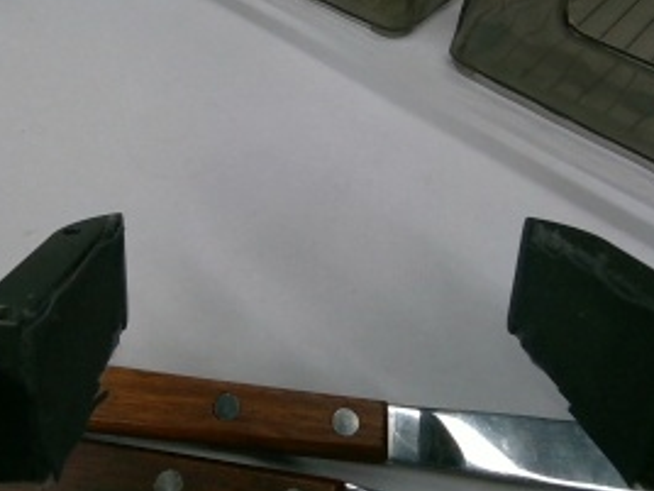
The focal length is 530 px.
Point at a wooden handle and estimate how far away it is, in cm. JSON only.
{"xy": [169, 406], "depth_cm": 12.0}
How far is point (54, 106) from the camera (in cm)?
20.1
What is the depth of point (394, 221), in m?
0.161
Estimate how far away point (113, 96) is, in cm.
20.3
